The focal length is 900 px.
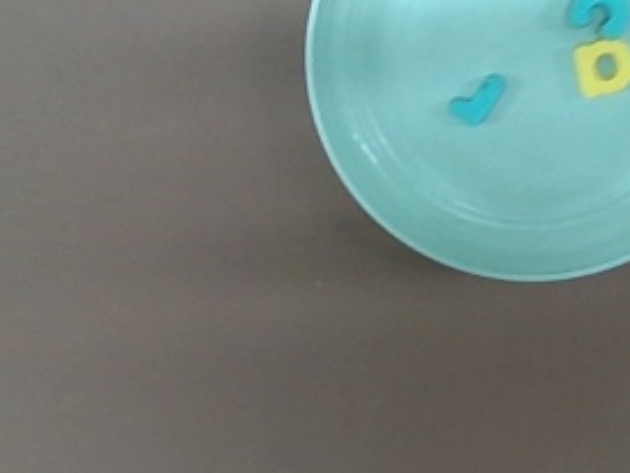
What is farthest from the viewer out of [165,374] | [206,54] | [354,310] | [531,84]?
[165,374]

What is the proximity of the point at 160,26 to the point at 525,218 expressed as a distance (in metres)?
0.193

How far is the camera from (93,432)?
0.521 m

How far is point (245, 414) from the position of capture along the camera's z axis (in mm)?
498

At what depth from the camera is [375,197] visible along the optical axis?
414 mm

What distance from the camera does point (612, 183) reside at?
1.326 feet

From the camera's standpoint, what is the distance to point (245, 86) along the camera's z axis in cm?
42.9

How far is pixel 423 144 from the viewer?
415 millimetres

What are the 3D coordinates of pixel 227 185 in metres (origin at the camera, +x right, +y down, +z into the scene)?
(-0.043, -0.025, 0.449)

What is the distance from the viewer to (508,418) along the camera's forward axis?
46.8 centimetres

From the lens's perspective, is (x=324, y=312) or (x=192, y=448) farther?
(x=192, y=448)

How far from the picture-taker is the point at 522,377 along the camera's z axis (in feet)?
1.502

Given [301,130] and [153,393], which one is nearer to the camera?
[301,130]

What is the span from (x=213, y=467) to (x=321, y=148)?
202 mm

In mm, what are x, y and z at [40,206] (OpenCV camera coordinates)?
(-141, -15, 473)

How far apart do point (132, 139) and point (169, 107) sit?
0.087 feet

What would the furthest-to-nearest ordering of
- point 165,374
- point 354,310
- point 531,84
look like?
point 165,374, point 354,310, point 531,84

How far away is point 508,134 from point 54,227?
23.9cm

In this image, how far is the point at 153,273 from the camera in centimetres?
47.6

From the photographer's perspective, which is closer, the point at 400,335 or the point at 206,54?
the point at 206,54

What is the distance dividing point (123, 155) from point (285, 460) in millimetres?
190

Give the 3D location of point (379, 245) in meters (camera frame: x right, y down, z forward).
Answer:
(0.033, 0.005, 0.446)

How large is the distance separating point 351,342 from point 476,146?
0.412 ft
